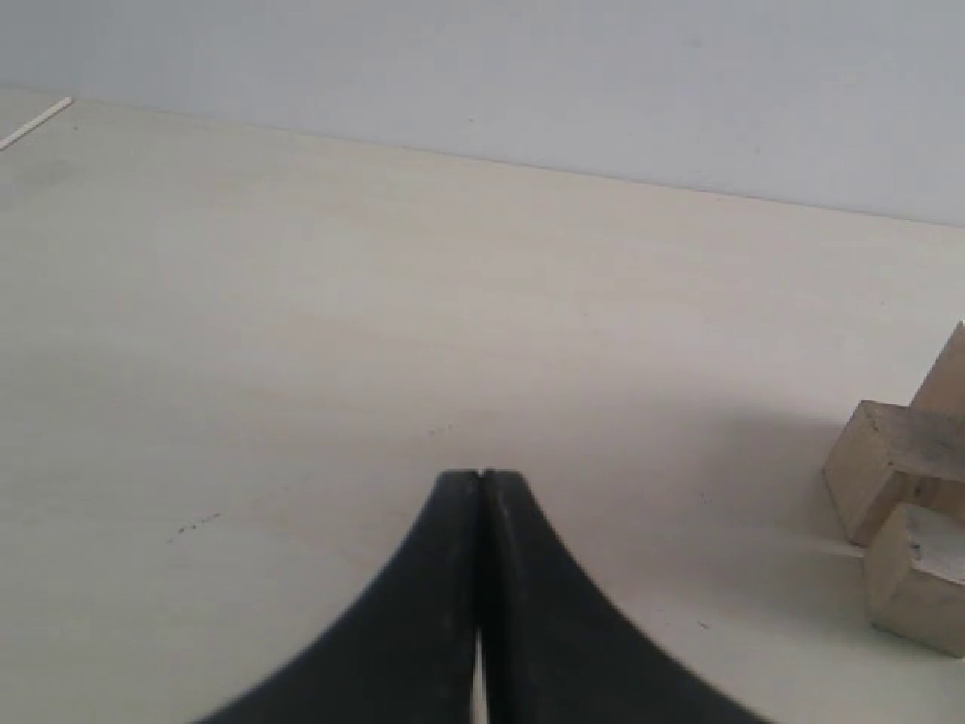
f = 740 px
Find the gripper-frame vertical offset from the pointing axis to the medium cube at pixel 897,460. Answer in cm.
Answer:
Down: 10.0 cm
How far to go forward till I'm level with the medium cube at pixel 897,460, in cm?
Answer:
19.1 cm
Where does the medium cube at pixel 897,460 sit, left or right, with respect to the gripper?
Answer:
Right
